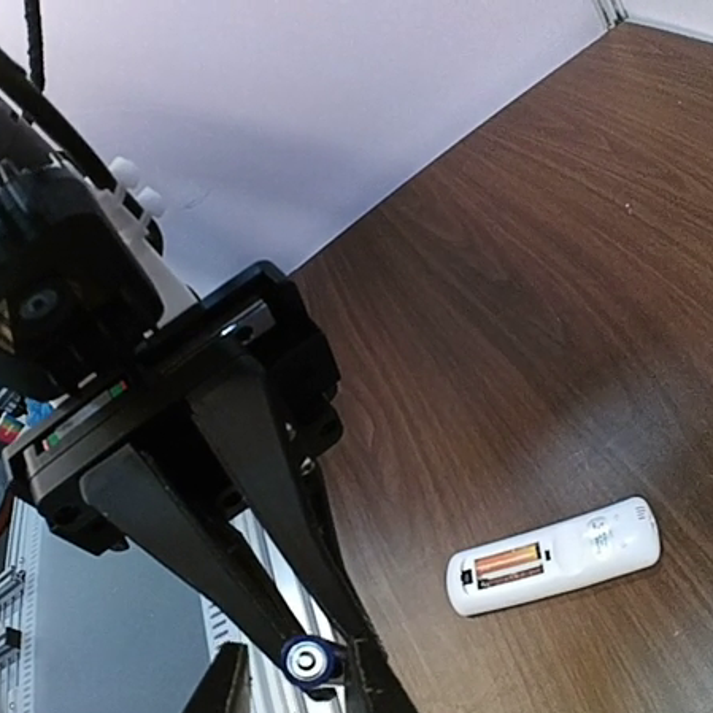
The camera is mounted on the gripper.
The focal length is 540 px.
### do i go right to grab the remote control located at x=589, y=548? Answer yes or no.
yes

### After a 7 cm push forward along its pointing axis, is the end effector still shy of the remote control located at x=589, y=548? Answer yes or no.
yes

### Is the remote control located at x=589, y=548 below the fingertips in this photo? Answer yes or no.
no

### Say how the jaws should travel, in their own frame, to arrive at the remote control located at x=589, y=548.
right 18.0 cm, then down 12.0 cm, then forward 15.3 cm

